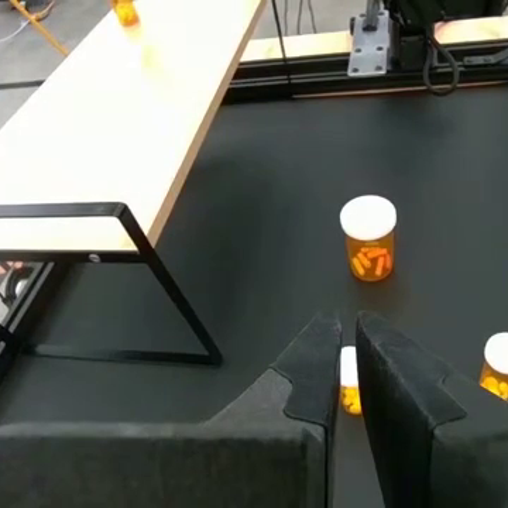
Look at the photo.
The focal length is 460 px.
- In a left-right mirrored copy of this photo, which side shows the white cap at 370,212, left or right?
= left
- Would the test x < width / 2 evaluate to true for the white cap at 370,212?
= no
